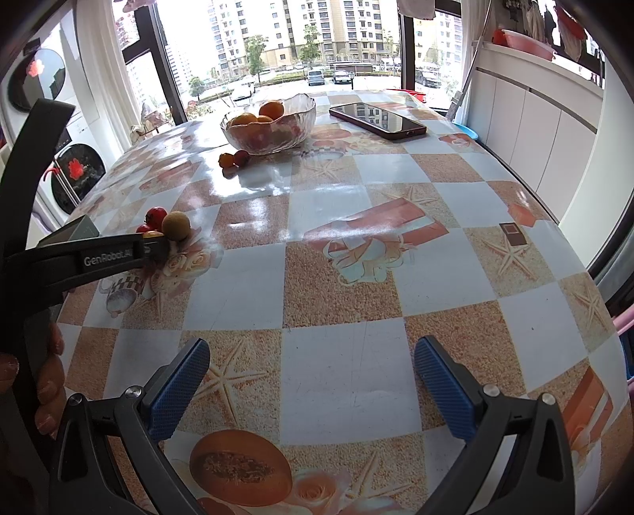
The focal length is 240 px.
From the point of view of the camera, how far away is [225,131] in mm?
243

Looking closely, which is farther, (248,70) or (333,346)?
(248,70)

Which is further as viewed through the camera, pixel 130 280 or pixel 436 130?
pixel 436 130

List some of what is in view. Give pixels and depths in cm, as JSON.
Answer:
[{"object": "table", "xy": [348, 277], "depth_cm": 14.6}]

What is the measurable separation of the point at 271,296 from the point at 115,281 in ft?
0.534

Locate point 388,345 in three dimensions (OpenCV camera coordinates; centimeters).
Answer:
(3.9, 3.8, 11.7)

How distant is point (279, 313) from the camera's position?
136 millimetres

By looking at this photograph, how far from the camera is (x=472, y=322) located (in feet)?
0.377

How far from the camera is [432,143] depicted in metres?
0.251

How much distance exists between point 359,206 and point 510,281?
0.417ft

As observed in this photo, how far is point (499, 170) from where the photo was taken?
0.202 m

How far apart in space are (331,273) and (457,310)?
7.9cm

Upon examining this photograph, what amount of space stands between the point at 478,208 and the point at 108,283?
344 millimetres

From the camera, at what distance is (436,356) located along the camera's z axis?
8.8 centimetres

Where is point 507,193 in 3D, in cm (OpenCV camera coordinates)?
(19.6, -7.8, 17.7)

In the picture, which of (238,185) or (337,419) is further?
(238,185)

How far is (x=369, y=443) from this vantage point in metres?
0.088

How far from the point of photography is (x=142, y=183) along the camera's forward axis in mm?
301
